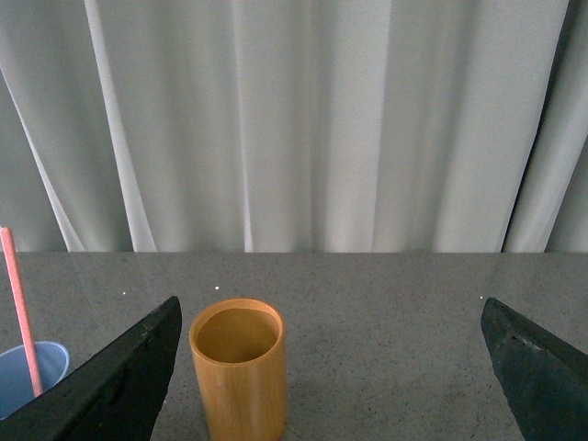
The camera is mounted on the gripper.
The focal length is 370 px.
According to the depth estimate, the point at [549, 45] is 464 millimeters from the camera.
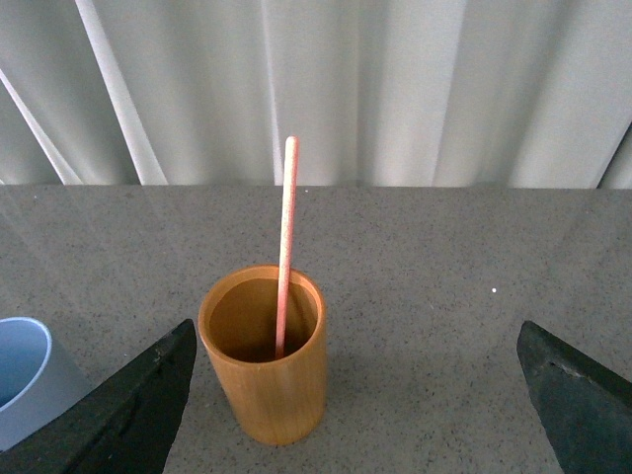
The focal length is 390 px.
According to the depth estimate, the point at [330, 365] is 358 millimeters from the camera.
